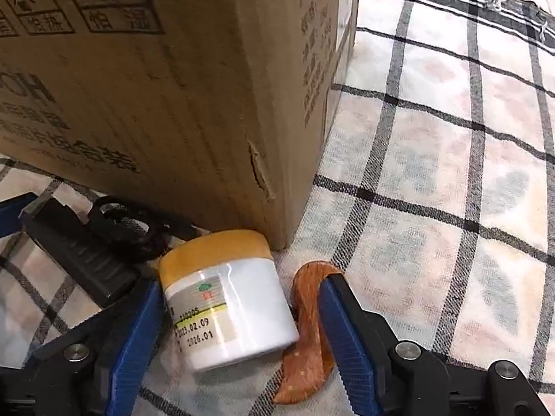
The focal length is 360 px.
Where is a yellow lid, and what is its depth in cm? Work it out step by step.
Position in the image: (215, 248)
Endpoints: (158, 269), (265, 239)
Size in pixels = sqrt((265 - 158)^2 + (269 - 239)^2) = 111 px
Real size ≈ 3.7 cm
Depth = focal length * real size / size in pixels = 360 * 3.7 / 111 = 12.0 cm
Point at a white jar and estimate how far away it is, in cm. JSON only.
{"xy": [221, 284], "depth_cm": 10.2}
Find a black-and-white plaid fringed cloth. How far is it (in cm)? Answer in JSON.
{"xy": [502, 199], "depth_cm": 13.5}
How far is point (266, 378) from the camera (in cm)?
12.0
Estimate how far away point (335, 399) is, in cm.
11.1
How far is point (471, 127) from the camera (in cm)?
15.7
